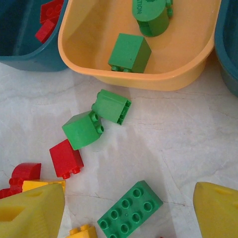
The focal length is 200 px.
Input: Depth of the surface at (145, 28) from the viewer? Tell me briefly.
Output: Close to 22.8 centimetres.
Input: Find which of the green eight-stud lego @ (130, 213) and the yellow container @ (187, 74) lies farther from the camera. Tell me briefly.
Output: The more distant is the green eight-stud lego.
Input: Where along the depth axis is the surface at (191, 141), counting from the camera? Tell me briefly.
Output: I'd say 20.1 centimetres.
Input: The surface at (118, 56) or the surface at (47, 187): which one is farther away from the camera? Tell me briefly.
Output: The surface at (118, 56) lies farther out.
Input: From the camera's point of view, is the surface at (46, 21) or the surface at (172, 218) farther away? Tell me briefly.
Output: That's the surface at (46, 21).
